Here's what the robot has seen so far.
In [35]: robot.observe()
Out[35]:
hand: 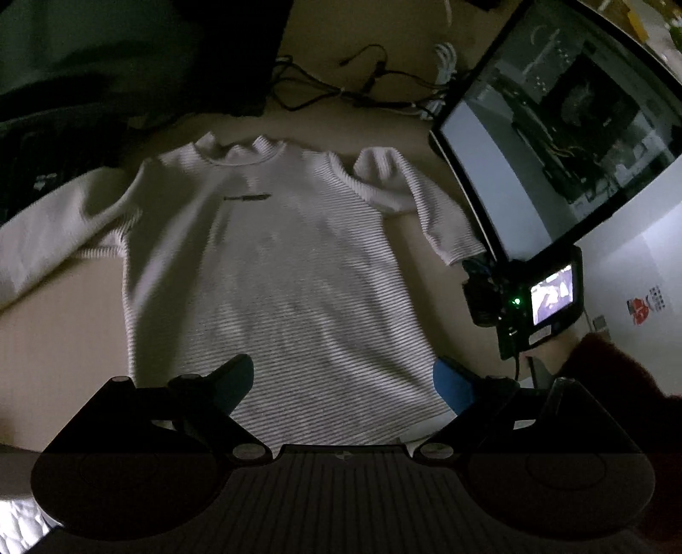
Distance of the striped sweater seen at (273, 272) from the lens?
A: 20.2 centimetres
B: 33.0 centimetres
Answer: B: 33.0 centimetres
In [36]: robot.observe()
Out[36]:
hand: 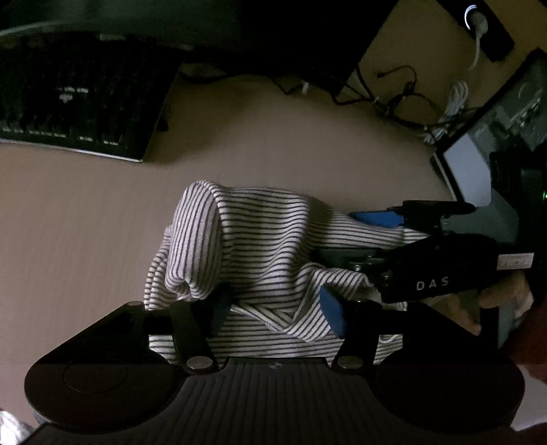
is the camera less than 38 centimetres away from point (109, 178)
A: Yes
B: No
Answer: A: Yes
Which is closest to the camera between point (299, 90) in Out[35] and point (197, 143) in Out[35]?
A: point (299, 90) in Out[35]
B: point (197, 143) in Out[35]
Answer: B: point (197, 143) in Out[35]
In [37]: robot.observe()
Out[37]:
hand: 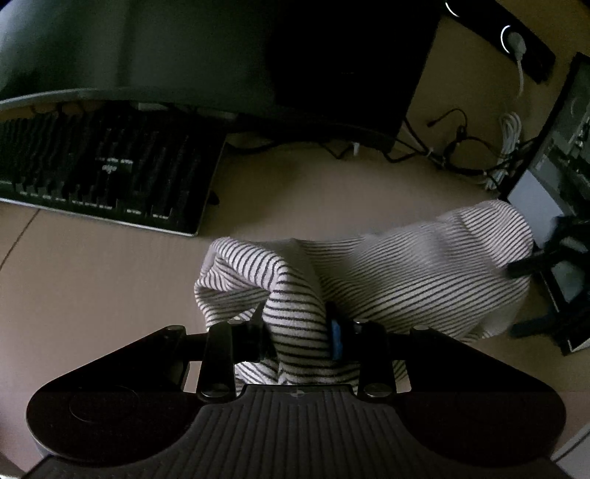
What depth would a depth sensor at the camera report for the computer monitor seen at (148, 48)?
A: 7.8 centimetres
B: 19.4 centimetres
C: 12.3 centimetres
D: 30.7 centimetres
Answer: B: 19.4 centimetres
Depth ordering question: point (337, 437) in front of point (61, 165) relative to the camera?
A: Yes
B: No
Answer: A: Yes
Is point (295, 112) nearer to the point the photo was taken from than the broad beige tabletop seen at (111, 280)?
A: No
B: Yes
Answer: A: No
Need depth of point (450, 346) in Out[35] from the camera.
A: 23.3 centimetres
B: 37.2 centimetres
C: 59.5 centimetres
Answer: B: 37.2 centimetres
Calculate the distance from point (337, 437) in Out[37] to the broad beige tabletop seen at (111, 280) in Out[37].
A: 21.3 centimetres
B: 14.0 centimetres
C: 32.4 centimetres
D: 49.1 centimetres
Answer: A: 21.3 centimetres
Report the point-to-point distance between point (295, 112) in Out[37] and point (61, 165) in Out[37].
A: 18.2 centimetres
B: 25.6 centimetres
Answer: B: 25.6 centimetres
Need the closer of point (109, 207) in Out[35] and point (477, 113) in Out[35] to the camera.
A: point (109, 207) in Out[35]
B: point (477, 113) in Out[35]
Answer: A: point (109, 207) in Out[35]
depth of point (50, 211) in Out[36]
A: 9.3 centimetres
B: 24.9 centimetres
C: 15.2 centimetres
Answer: C: 15.2 centimetres
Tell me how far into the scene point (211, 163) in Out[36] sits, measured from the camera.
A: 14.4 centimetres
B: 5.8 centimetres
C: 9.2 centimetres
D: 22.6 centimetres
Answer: D: 22.6 centimetres
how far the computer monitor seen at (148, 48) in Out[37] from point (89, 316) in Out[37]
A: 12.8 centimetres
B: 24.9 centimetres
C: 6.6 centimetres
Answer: B: 24.9 centimetres
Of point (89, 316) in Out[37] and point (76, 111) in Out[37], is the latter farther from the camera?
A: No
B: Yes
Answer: B: Yes
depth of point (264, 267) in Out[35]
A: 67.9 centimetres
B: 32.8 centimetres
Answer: B: 32.8 centimetres
